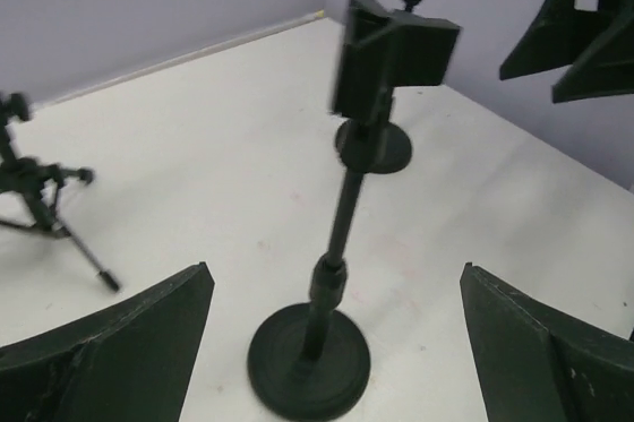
Relative to the jaws, the side-to-side position of the stand located at (17, 175) is 0.270 metres to the left.
Along the tool axis, the stand located at (17, 175) sits beyond the tool tip by 0.178 metres.
